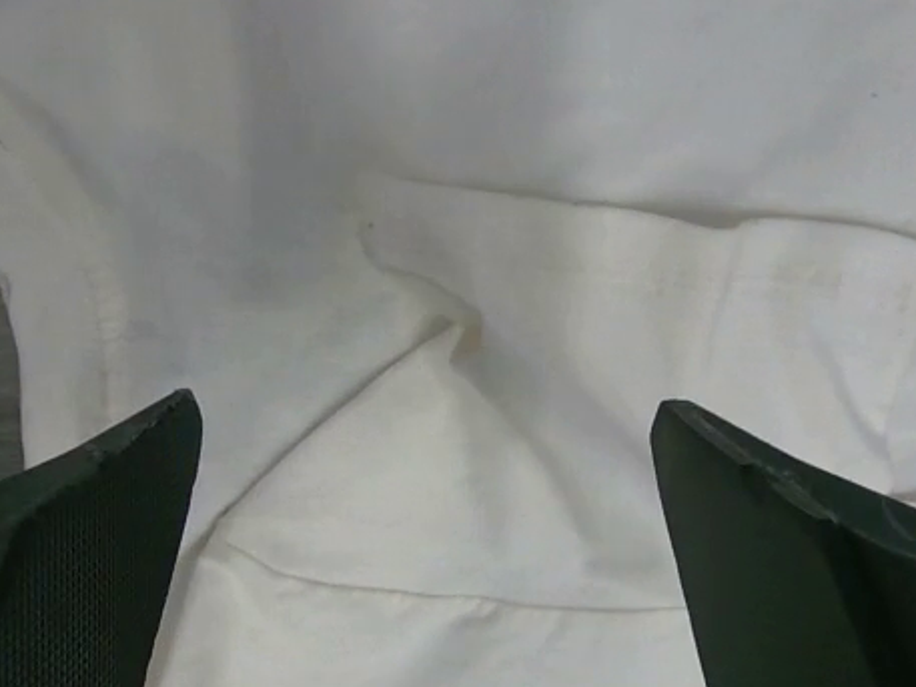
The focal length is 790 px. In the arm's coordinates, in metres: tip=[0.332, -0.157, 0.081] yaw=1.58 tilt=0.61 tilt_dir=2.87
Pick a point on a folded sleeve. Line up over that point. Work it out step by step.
Folded sleeve: at (610, 355)
Where the gripper would land: (388, 316)
Offset right in the image: about 0.065 m
Offset up in the image: about -0.016 m
Image right, in the arm's axes = (cos(yaw), sin(yaw)) = (cos(1.58), sin(1.58)) = (-0.009, 1.000)
Image up, in the arm's axes = (-sin(yaw), cos(yaw)) = (-1.000, -0.009)
Move = offset right * image right + offset up * image up = 0.065 * (-0.009, 1.000) + (-0.016) * (-1.000, -0.009) = (0.015, 0.065) m
Target = tip + move = (0.332, -0.157) + (0.015, 0.065) = (0.347, -0.092) m
Distance to move = sqrt(0.015^2 + 0.065^2) = 0.067 m
Lined up to begin with (within 0.02 m)? 0.067 >= 0.02, so no
